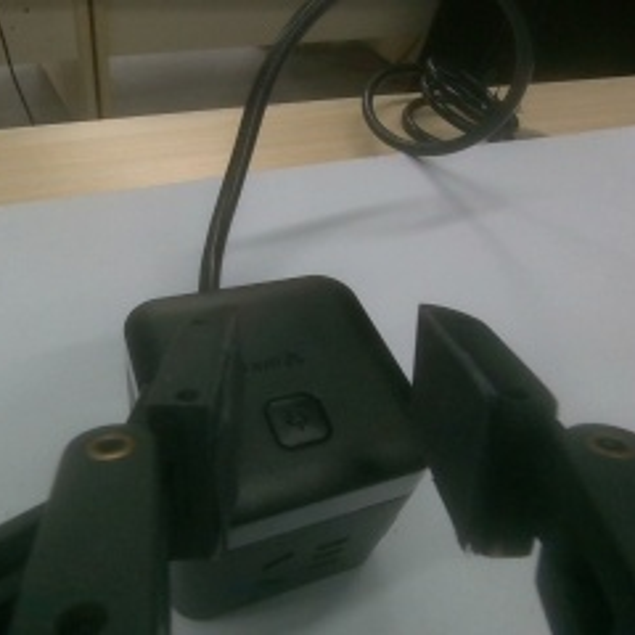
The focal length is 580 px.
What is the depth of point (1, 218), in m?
0.238
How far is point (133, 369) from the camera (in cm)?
12.6
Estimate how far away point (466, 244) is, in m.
0.268
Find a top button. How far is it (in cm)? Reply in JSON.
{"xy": [302, 422], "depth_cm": 11.8}
